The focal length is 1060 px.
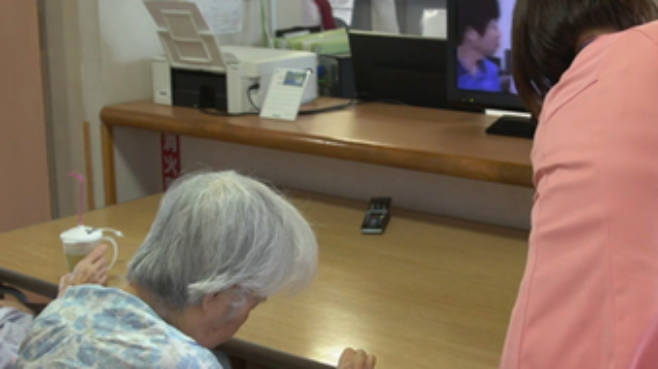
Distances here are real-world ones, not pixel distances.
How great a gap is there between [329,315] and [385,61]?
1.35m

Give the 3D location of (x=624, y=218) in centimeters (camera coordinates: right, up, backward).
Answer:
(40, -5, -142)

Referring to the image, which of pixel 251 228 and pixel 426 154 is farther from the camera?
pixel 426 154

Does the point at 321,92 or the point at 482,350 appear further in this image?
the point at 321,92

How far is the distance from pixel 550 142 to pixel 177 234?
57cm

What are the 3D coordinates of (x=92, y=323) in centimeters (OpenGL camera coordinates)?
(-34, -20, -156)

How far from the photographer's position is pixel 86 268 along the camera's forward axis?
204cm

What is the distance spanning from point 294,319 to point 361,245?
19.1 inches

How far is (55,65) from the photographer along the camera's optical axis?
3264mm

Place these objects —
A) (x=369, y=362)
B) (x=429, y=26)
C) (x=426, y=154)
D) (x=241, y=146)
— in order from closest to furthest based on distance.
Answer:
(x=369, y=362) < (x=426, y=154) < (x=241, y=146) < (x=429, y=26)

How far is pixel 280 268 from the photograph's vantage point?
1.59m

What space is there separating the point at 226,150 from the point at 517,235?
1.00m

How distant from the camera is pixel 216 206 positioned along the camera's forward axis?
5.12 ft

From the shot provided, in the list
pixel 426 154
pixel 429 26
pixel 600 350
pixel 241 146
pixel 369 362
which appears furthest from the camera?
pixel 429 26

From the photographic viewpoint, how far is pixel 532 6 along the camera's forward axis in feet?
5.42

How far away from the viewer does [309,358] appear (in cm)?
184

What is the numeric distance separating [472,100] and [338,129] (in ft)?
1.20

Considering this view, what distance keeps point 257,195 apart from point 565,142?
462 mm

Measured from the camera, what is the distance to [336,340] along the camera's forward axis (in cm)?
192

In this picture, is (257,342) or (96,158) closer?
(257,342)

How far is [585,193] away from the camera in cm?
145

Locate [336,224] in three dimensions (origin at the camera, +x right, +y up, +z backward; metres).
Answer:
(0.02, -0.10, -2.65)

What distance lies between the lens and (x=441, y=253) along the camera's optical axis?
7.86 ft
